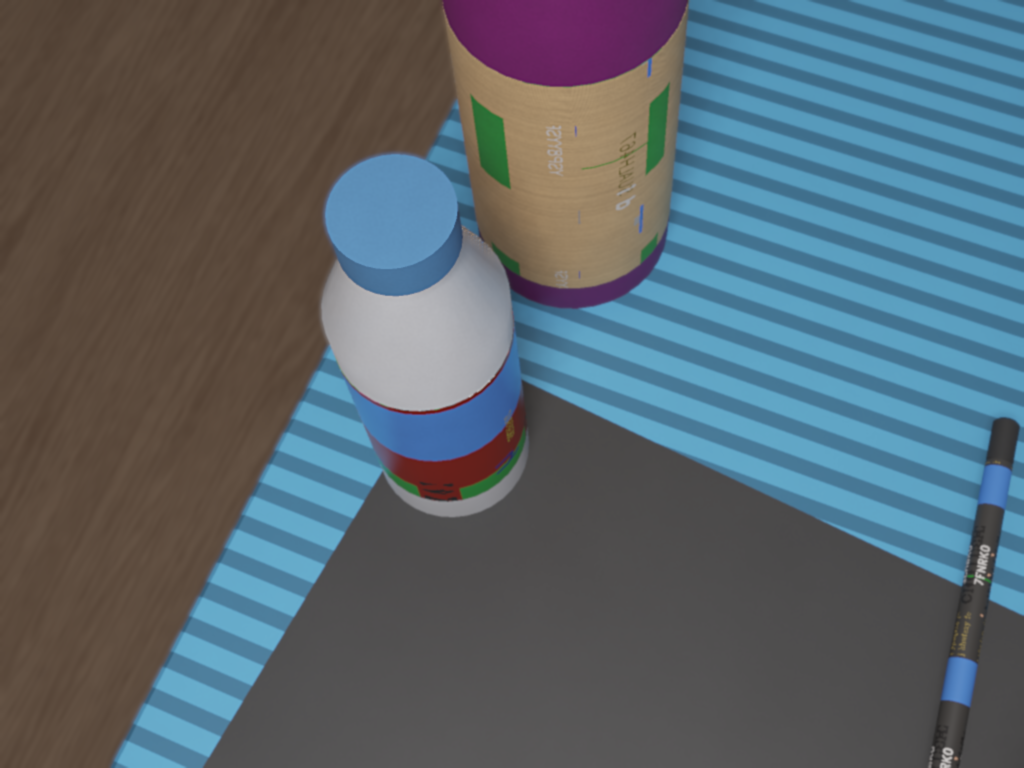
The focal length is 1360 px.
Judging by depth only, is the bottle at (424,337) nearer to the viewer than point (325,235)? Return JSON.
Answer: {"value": true}
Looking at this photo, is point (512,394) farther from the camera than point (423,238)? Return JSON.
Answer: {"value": true}
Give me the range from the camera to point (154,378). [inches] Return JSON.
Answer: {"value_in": 58.3}
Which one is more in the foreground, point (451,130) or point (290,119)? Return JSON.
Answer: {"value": "point (451,130)"}
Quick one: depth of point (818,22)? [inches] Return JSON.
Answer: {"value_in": 19.6}
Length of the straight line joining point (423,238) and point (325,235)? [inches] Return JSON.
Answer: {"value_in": 49.6}
